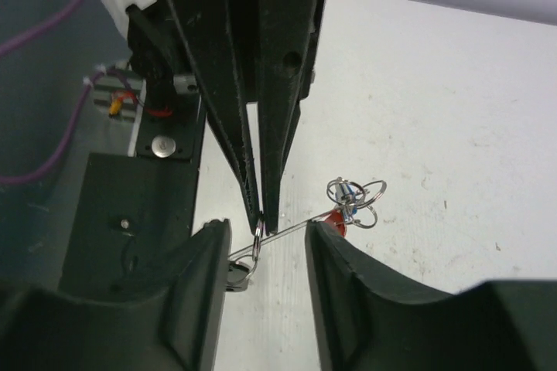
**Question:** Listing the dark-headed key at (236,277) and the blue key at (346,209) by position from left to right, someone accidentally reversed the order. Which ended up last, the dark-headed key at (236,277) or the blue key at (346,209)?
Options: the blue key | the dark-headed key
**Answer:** the dark-headed key

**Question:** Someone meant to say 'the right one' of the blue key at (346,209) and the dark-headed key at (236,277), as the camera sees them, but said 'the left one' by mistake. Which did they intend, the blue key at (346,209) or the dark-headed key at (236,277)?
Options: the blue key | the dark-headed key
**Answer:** the blue key

